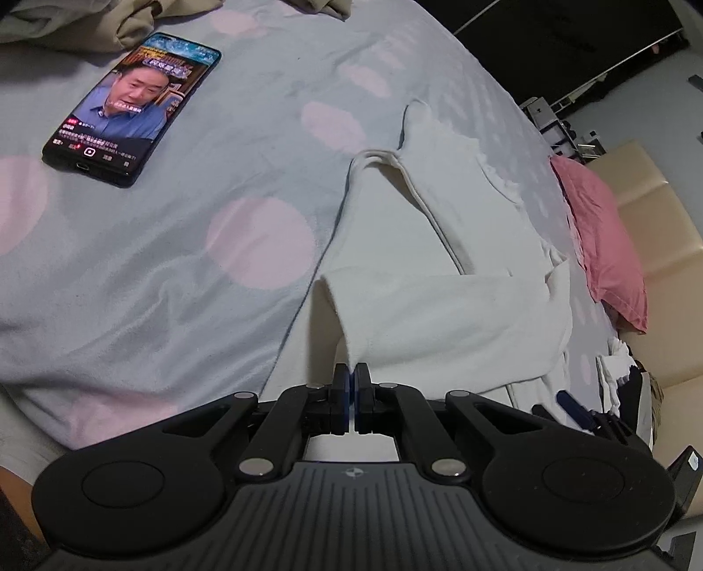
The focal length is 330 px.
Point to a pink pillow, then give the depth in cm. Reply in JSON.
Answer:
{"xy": [602, 246], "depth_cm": 81.9}

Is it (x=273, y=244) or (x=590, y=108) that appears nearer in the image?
(x=273, y=244)

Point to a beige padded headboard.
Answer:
[659, 237]

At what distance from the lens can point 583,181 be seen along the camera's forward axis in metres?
0.98

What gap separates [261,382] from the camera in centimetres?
16.6

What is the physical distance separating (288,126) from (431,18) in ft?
4.43

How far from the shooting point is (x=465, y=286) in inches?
11.03

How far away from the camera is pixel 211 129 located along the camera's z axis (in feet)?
0.64

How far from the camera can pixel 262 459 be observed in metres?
0.06

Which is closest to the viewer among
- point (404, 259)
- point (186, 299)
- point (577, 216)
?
point (186, 299)

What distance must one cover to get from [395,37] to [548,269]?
0.56m

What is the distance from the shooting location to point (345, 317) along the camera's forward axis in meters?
0.19

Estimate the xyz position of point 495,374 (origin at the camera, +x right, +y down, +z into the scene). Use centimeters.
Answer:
(13.0, 7.4, 27.3)

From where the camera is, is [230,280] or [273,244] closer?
[230,280]

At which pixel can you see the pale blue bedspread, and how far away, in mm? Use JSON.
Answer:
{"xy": [176, 246], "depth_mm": 160}

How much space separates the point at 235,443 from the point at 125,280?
0.12 meters

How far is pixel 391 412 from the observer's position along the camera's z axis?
0.10 m

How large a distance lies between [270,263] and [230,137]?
4.02 inches

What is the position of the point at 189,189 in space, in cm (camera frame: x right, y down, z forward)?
(-10.0, -6.2, 17.4)

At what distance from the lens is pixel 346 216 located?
9.40 inches

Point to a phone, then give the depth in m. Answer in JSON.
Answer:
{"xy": [132, 108], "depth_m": 0.153}
